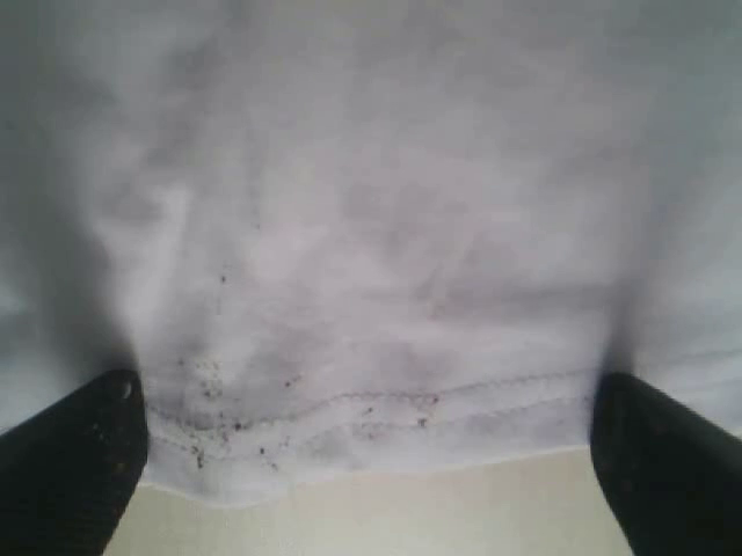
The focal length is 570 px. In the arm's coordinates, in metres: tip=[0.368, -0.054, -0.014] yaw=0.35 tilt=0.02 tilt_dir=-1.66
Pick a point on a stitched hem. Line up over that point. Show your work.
Stitched hem: at (373, 425)
Spot straight below the gripper: (367, 409)
Gap right in the image ≈ 0.001 m
Gap up in the image ≈ -0.003 m
Image right, in the arm's axes = (cos(yaw), sin(yaw)) = (cos(0.35), sin(0.35)) = (0.939, 0.343)
Image up, in the arm's axes = (-sin(yaw), cos(yaw)) = (-0.343, 0.939)
Move = gap right × image right + gap up × image up = 0.001 × (0.939, 0.343) + (-0.003) × (-0.343, 0.939) = (0.002, -0.002) m
New position = tip + move = (0.368, -0.054) + (0.002, -0.002) = (0.370, -0.056) m
Length of the move = √(0.002² + (-0.002)²) = 0.003 m
Lined up before the move (within 0.02 m)? 0.003 < 0.02, so yes
